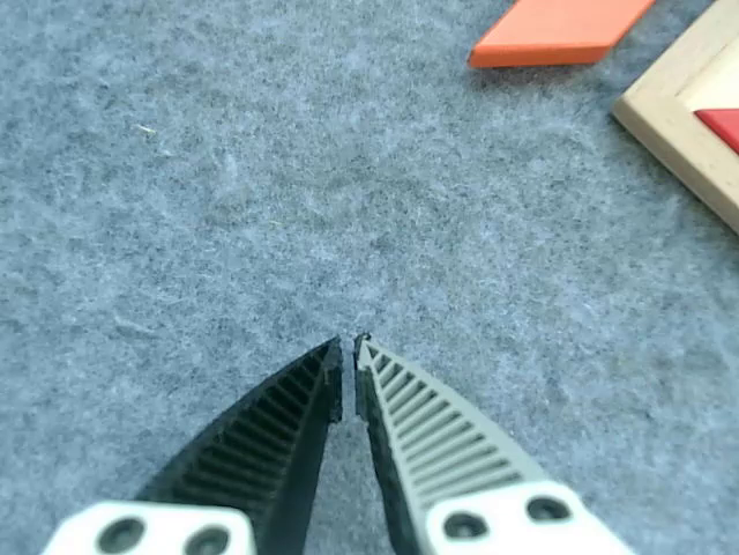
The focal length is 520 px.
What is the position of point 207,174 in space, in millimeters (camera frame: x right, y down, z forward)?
(-43, -28, 139)

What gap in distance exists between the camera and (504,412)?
5.19 inches

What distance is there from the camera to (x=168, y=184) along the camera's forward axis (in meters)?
0.139

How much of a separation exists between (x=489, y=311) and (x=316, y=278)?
45 mm

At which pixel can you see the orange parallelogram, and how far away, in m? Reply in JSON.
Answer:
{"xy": [560, 29], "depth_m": 0.127}

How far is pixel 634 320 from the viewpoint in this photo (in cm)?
13.2

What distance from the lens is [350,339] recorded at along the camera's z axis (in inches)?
5.29

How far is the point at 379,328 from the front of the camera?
0.441 feet

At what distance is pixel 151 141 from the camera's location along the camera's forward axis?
0.140 metres

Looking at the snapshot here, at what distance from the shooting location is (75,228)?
0.458ft

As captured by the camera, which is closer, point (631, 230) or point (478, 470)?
point (478, 470)

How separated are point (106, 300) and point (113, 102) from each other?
0.175 ft

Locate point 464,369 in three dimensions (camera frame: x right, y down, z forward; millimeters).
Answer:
(24, 23, 133)

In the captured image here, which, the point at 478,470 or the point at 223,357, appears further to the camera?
the point at 223,357

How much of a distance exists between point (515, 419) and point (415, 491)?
0.197 feet

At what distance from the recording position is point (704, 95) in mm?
131

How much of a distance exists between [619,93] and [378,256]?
0.076 meters
